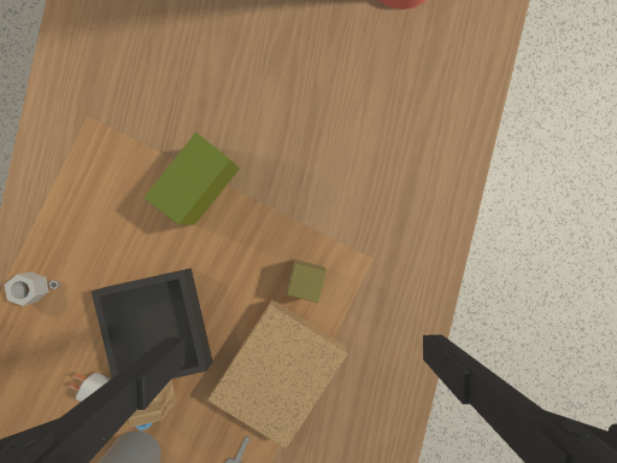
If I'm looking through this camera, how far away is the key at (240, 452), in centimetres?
34.1cm.
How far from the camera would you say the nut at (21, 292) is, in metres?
0.324m.
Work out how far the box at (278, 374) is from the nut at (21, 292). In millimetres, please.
322mm.
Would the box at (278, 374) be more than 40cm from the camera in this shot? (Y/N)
N.
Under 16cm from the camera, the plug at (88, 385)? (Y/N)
N.
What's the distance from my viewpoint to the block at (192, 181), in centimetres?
28.7cm.
